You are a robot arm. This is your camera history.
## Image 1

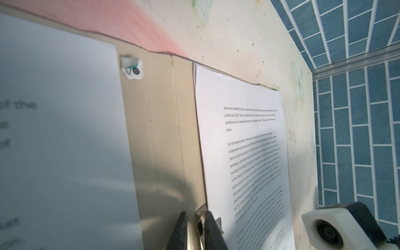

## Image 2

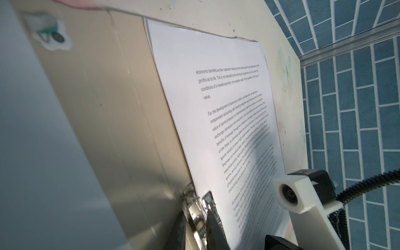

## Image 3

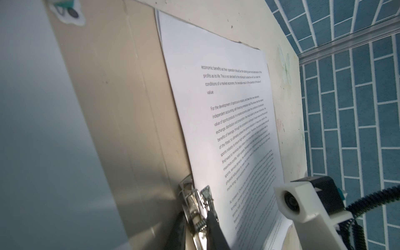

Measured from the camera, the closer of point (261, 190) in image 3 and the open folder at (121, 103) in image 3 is the open folder at (121, 103) in image 3.
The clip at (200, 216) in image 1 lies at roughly 10.9 cm from the camera.
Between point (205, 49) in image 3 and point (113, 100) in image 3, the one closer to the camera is point (113, 100) in image 3.
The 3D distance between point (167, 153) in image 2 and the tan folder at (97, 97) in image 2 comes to 4.7 cm.
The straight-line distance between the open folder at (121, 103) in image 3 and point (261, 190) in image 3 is 20.4 cm.
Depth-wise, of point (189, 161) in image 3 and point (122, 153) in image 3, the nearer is point (122, 153) in image 3.
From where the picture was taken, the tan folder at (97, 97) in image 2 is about 6.7 cm away.
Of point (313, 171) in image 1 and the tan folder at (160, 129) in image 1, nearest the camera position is the tan folder at (160, 129) in image 1.
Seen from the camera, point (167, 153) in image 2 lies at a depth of 9.1 cm.
